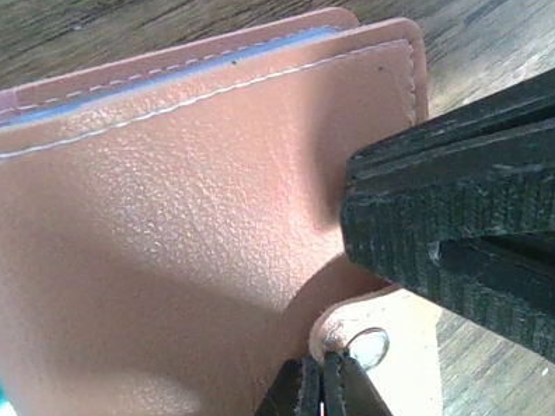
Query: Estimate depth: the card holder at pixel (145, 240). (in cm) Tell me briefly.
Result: Maybe 7.2 cm.
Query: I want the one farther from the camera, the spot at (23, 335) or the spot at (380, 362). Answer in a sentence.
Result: I'd go with the spot at (380, 362).
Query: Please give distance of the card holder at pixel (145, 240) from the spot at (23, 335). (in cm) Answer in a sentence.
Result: I'd say 1.8 cm.
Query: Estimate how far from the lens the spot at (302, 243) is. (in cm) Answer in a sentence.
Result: It's about 8.6 cm away.
